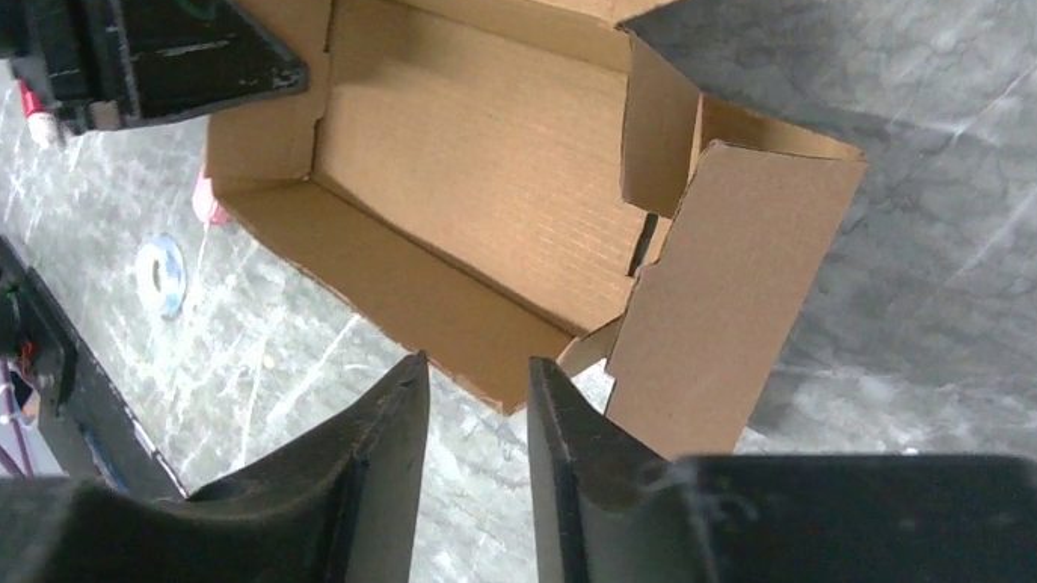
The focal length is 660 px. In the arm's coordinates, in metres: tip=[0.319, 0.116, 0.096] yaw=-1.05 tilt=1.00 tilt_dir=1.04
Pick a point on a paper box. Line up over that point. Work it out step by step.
Paper box: pixel (462, 183)
Where the gripper would land: (643, 336)
Error right in the picture ~ -0.074 m
Error up in the picture ~ 0.054 m
Picture right, in the arm's axes = (cos(yaw), sin(yaw)) = (cos(-1.05), sin(-1.05)) = (0.498, -0.867)
Picture up, in the arm's axes = (-sin(yaw), cos(yaw)) = (0.867, 0.498)
Move = error right * picture right + error up * picture up = -0.074 * (0.498, -0.867) + 0.054 * (0.867, 0.498) = (0.010, 0.091) m
New position = tip + move = (0.319, 0.116) + (0.010, 0.091) = (0.329, 0.207) m
Distance to move = sqrt(0.010**2 + 0.091**2) = 0.092 m
Lined up before the move (within 0.02 m)? 0.092 >= 0.02, so no
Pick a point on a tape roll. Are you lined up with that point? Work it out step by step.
Tape roll: pixel (160, 263)
Where the gripper would land: (643, 336)
Error right in the picture ~ -0.324 m
Error up in the picture ~ 0.021 m
Picture right, in the arm's axes = (cos(yaw), sin(yaw)) = (cos(-1.05), sin(-1.05)) = (0.498, -0.867)
Picture up, in the arm's axes = (-sin(yaw), cos(yaw)) = (0.867, 0.498)
Move = error right * picture right + error up * picture up = -0.324 * (0.498, -0.867) + 0.021 * (0.867, 0.498) = (-0.143, 0.291) m
New position = tip + move = (0.319, 0.116) + (-0.143, 0.291) = (0.176, 0.407) m
Distance to move = sqrt((-0.143)**2 + 0.291**2) = 0.324 m
Lined up (within 0.02 m)? 0.324 >= 0.02, so no
